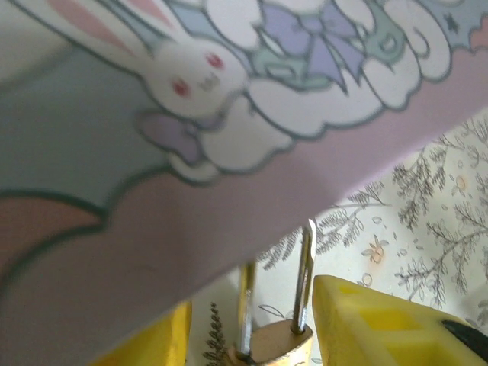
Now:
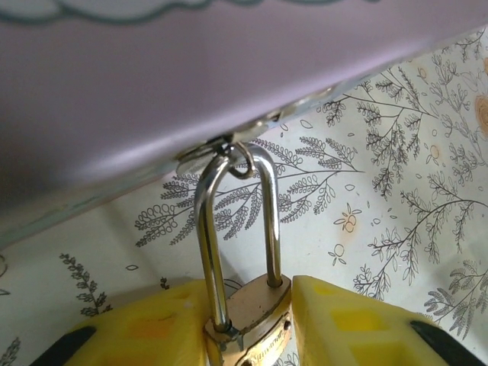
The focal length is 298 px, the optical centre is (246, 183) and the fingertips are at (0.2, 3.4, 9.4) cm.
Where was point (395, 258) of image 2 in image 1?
[422, 288]
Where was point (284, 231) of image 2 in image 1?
[317, 262]
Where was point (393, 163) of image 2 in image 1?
[418, 195]
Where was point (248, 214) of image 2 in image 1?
[285, 247]
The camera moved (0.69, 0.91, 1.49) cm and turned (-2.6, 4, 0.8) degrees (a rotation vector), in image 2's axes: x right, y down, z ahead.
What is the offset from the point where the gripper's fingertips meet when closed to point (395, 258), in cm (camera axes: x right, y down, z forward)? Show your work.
In image 1: (422, 288)
Lens distortion: small
With the camera's turn undone = (422, 288) rotated by (2.6, -4, -0.8) degrees = (394, 267)
Parallax in y = 267 - 258 = 9 px, too small to triangulate
Estimated depth ≈ 14.9 cm
Right of the camera = (x - centre x) · depth / focal length = (395 - 246) · 14.9 / 298 = 7.4 cm
Down from the camera = (y - centre y) · depth / focal length = (258 - 183) · 14.9 / 298 = 3.8 cm
Offset = (right, down, depth) - fingertips = (7.4, 3.8, 14.9) - (0.2, 3.4, 9.4) = (7.2, 0.4, 5.5) cm
Between the fingers? no
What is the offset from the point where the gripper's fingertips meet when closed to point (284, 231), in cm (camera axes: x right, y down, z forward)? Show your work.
In image 1: (317, 262)
Lens distortion: small
With the camera's turn undone = (317, 262) rotated by (2.6, -4, -0.8) degrees = (296, 246)
Parallax in y = 246 - 231 = 15 px
Pixels from centre = 246 - 183 = 63 px
Depth = (focal length · move down - pixels from centre · move ahead) / parallax = (298 · 0.91 - 63 · 1.49) / 15 = (271.18 - 93.87) / 15 = 177.31 / 15 = 11.8 cm
Right of the camera = (x - centre x) · depth / focal length = (284 - 246) · 11.8 / 298 = 1.5 cm
Down from the camera = (y - centre y) · depth / focal length = (231 - 183) · 11.8 / 298 = 1.9 cm
Offset = (right, down, depth) - fingertips = (1.5, 1.9, 11.8) - (0.2, 3.4, 9.4) = (1.3, -1.5, 2.4) cm
Between the fingers? no
